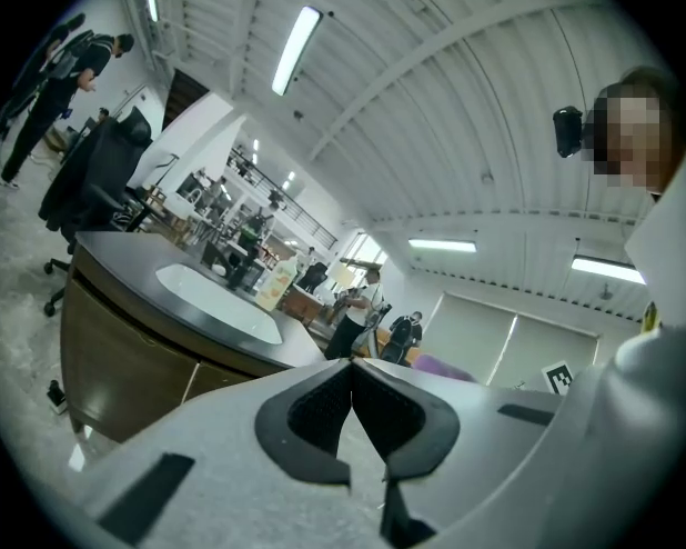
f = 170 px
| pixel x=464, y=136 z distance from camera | 1.154 m |
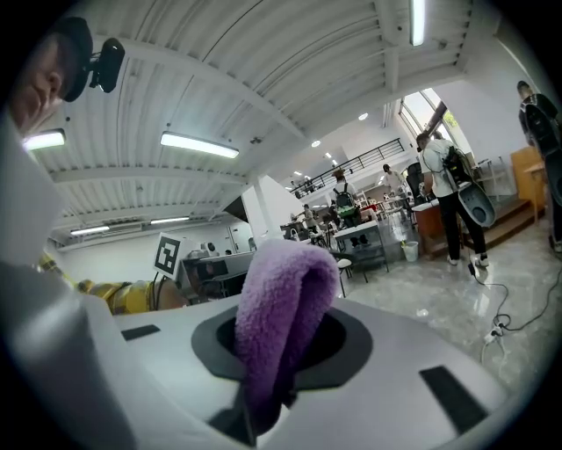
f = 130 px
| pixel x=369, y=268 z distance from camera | 2.033 m |
